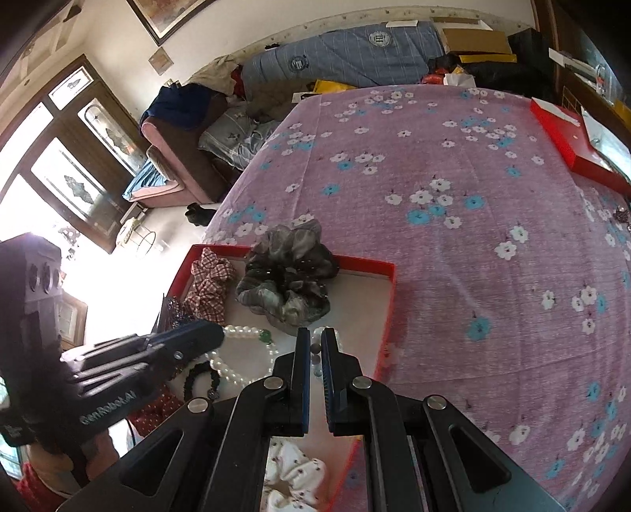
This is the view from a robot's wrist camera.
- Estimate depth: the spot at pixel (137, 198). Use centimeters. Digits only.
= 211.2
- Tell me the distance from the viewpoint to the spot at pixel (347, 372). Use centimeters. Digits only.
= 8.7
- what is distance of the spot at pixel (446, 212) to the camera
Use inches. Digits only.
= 9.5
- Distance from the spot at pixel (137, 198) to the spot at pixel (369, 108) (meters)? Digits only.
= 2.725
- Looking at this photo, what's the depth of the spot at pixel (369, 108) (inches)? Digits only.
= 16.3
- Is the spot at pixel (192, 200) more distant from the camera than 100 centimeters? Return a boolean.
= True
